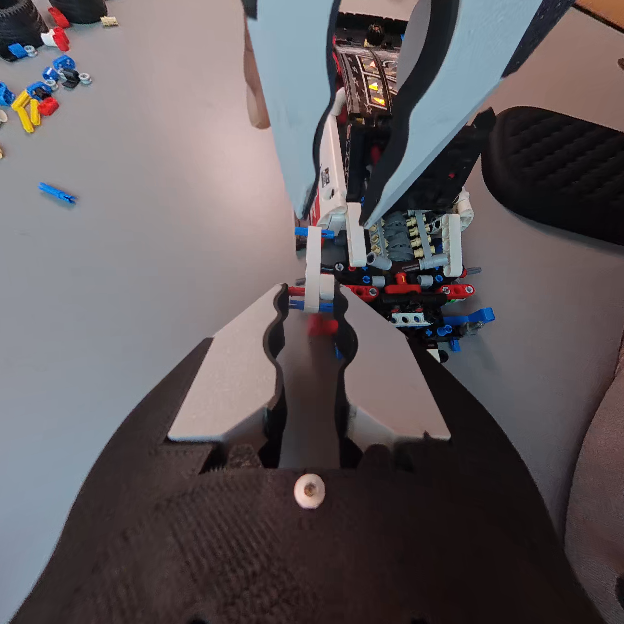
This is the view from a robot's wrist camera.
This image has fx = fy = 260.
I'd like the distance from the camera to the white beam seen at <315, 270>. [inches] 5.7
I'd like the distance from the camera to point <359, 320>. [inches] 4.1
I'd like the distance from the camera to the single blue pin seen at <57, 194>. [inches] 6.9
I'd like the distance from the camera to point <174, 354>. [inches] 6.2
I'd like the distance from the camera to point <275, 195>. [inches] 8.1
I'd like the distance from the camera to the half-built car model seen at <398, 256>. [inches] 6.4
